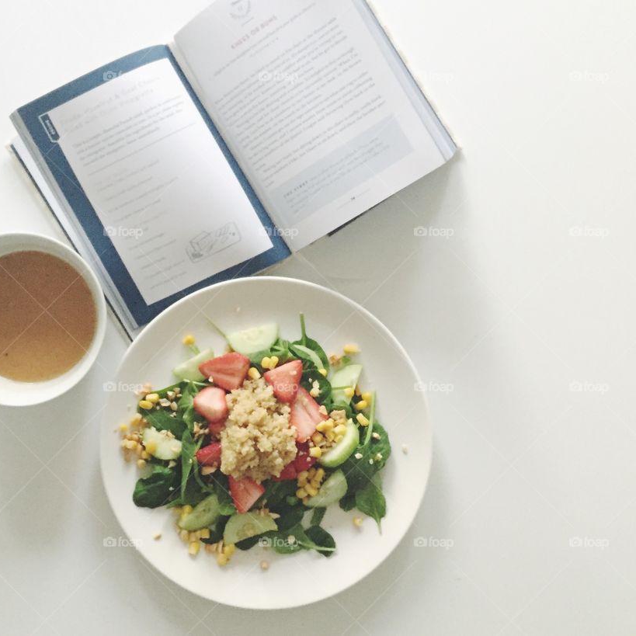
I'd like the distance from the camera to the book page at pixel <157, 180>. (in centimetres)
76.0 centimetres
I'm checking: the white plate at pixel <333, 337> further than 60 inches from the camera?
no
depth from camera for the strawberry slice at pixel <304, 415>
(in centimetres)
75.3 centimetres
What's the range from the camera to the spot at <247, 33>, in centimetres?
74.6 centimetres
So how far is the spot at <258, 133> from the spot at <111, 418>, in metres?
0.258 metres
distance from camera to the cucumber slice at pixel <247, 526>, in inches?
29.9 inches
